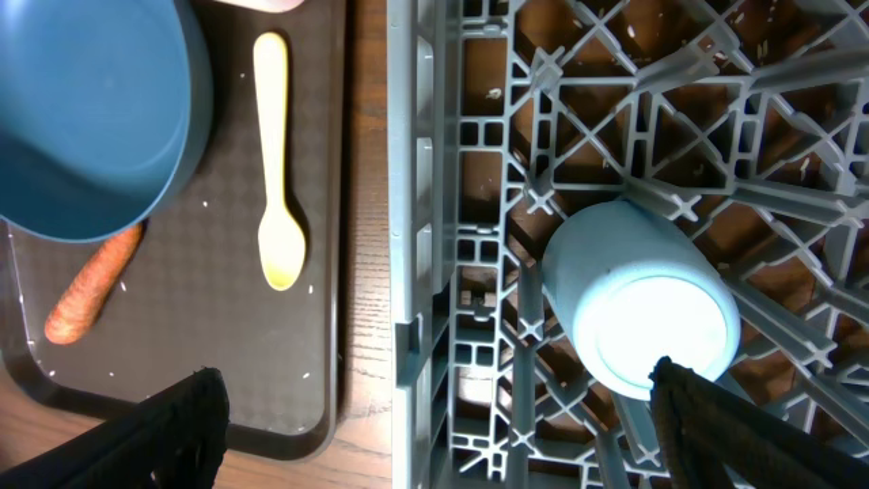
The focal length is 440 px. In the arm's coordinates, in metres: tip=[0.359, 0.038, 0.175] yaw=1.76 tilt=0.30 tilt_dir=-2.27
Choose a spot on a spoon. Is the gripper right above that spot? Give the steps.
Spoon: at (281, 238)
Going straight down, the gripper lands at: (486, 245)
Offset right in the image ≈ -0.134 m
Offset up in the image ≈ -0.003 m
Image right, in the arm's axes = (cos(yaw), sin(yaw)) = (cos(1.76), sin(1.76)) = (-0.188, 0.982)
Image up, in the arm's axes = (-sin(yaw), cos(yaw)) = (-0.982, -0.188)
Move = offset right × image right + offset up × image up = -0.134 × (-0.188, 0.982) + (-0.003) × (-0.982, -0.188) = (0.028, -0.131) m
Target = tip + move = (0.359, 0.038) + (0.028, -0.131) = (0.387, -0.093) m
Distance to move = √(0.028² + (-0.131)²) = 0.134 m
Lined up (within 0.02 m)? 0.134 ≥ 0.02, so no
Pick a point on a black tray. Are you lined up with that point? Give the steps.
Black tray: at (194, 313)
Going straight down, the gripper lands at: (486, 245)
Offset right in the image ≈ -0.215 m
Offset up in the image ≈ -0.065 m
Image right, in the arm's axes = (cos(yaw), sin(yaw)) = (cos(1.76), sin(1.76)) = (-0.188, 0.982)
Image up, in the arm's axes = (-sin(yaw), cos(yaw)) = (-0.982, -0.188)
Move = offset right × image right + offset up × image up = -0.215 × (-0.188, 0.982) + (-0.065) × (-0.982, -0.188) = (0.104, -0.199) m
Target = tip + move = (0.359, 0.038) + (0.104, -0.199) = (0.463, -0.161) m
Distance to move = √(0.104² + (-0.199)²) = 0.225 m
Lined up (within 0.02 m)? 0.225 ≥ 0.02, so no
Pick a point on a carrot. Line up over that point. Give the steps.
Carrot: at (74, 314)
Going straight down, the gripper lands at: (486, 245)
Offset right in the image ≈ -0.303 m
Offset up in the image ≈ -0.065 m
Image right, in the arm's axes = (cos(yaw), sin(yaw)) = (cos(1.76), sin(1.76)) = (-0.188, 0.982)
Image up, in the arm's axes = (-sin(yaw), cos(yaw)) = (-0.982, -0.188)
Move = offset right × image right + offset up × image up = -0.303 × (-0.188, 0.982) + (-0.065) × (-0.982, -0.188) = (0.121, -0.285) m
Target = tip + move = (0.359, 0.038) + (0.121, -0.285) = (0.480, -0.247) m
Distance to move = √(0.121² + (-0.285)²) = 0.310 m
Lined up before moving (within 0.02 m)? 0.310 ≥ 0.02, so no
